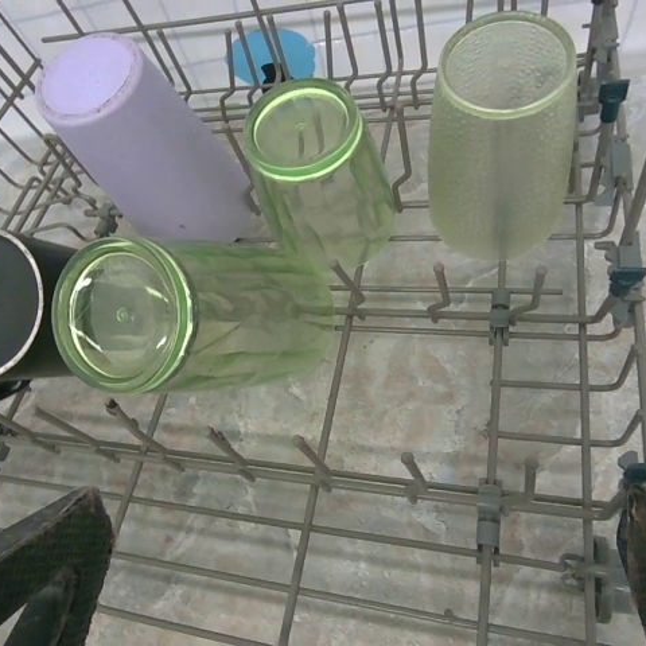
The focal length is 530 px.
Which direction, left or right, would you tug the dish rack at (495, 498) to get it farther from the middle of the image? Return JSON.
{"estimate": "right"}
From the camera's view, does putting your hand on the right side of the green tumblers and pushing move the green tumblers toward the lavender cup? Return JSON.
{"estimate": "yes"}
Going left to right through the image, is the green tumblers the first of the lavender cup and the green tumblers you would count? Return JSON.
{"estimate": "no"}
